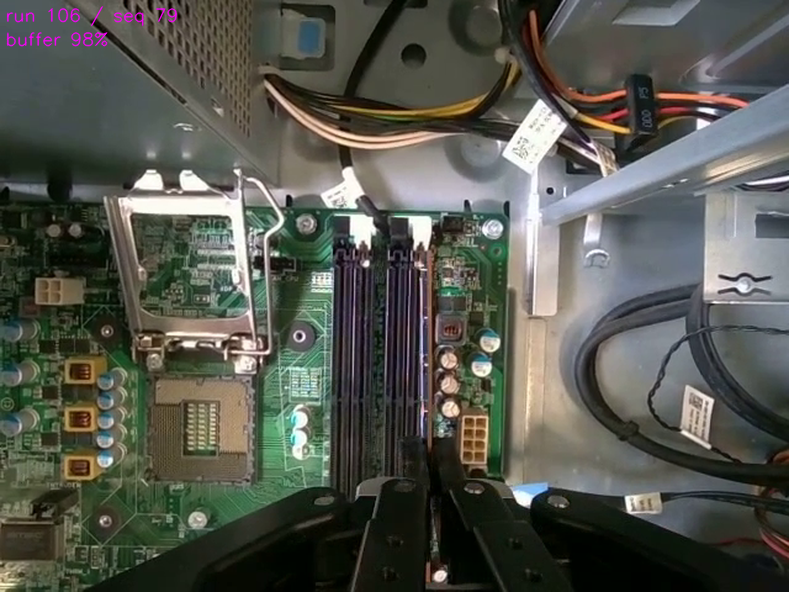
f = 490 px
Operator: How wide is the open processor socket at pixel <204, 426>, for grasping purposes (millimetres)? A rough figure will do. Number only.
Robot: 40
